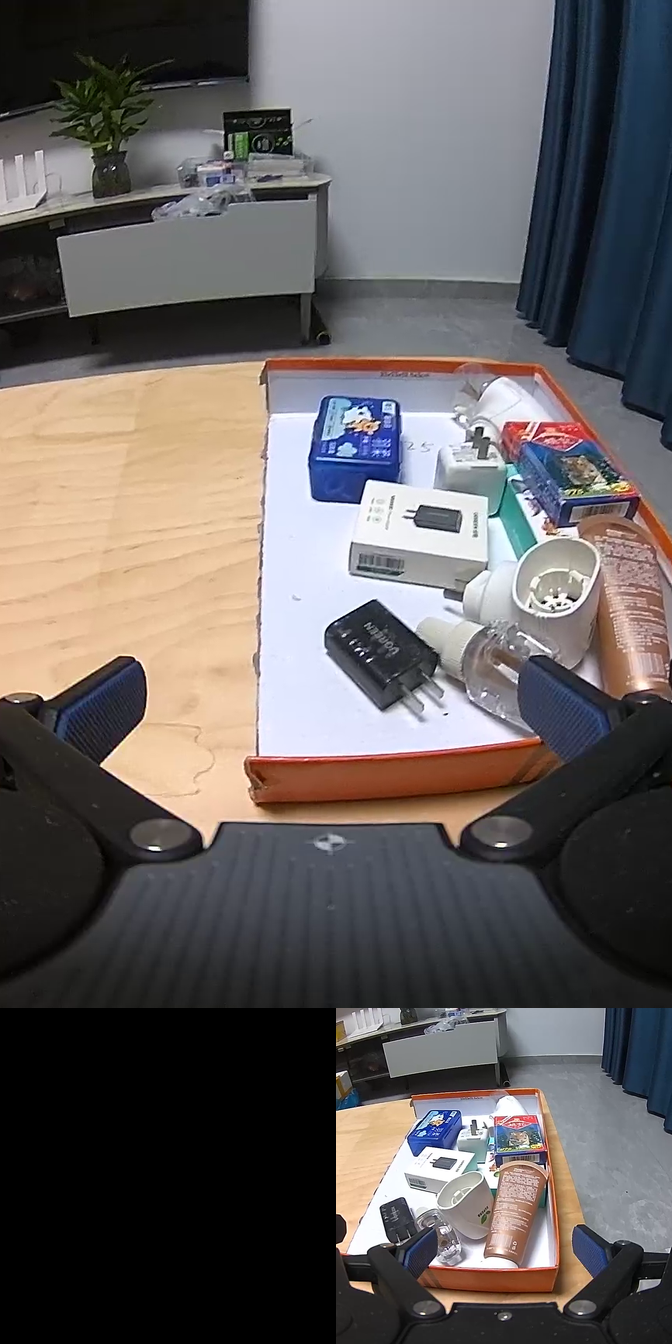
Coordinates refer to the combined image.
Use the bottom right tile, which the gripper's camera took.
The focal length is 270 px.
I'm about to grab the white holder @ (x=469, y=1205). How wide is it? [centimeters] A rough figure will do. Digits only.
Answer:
5
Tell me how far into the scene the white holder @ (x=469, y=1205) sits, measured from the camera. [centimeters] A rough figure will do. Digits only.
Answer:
24
